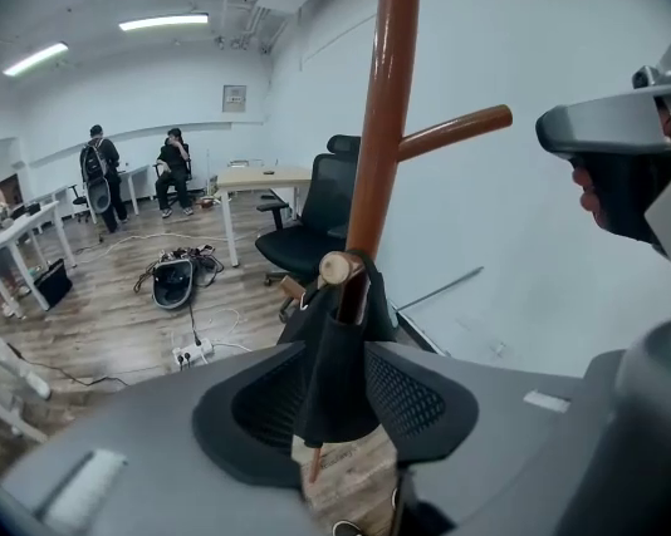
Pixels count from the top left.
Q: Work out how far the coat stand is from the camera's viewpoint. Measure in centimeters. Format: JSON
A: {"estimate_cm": 10.3}
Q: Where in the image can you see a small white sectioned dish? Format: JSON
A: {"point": null}
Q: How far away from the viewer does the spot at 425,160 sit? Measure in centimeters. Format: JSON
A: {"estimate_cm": 87.4}
